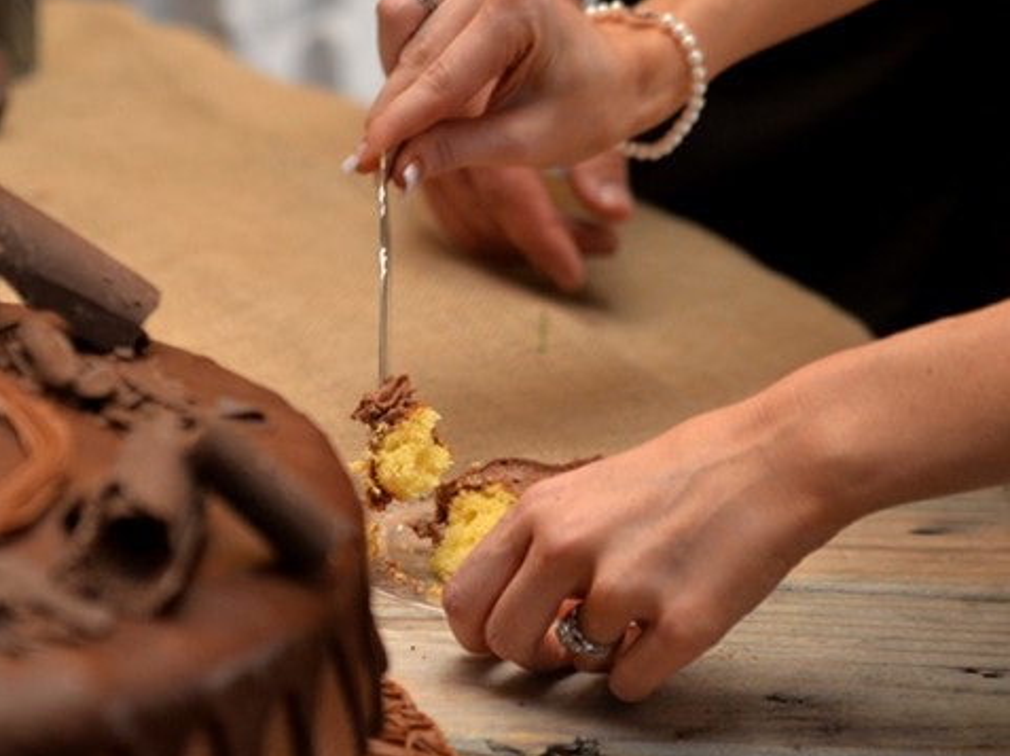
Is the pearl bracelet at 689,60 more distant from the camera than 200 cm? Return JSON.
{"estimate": false}
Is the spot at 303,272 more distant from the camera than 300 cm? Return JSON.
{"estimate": false}
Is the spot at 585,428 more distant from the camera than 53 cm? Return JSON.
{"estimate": true}
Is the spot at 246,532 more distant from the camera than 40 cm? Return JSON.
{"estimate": true}
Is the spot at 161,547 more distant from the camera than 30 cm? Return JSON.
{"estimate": true}
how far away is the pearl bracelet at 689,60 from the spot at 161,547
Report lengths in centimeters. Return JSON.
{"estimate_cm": 45.0}
